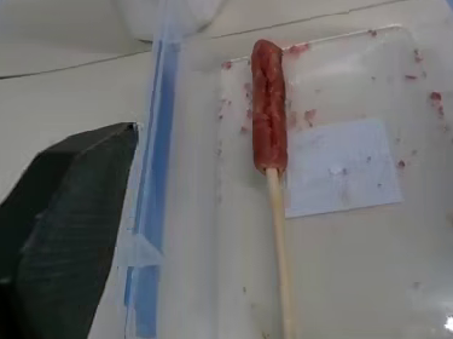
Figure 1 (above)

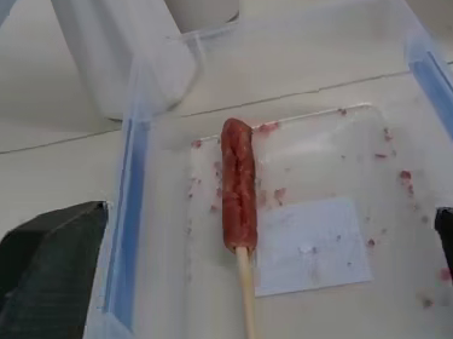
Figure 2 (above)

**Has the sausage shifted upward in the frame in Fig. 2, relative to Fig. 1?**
No

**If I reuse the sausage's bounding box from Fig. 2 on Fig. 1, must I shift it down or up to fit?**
Up

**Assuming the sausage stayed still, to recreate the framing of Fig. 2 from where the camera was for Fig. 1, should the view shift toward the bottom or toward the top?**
Toward the top

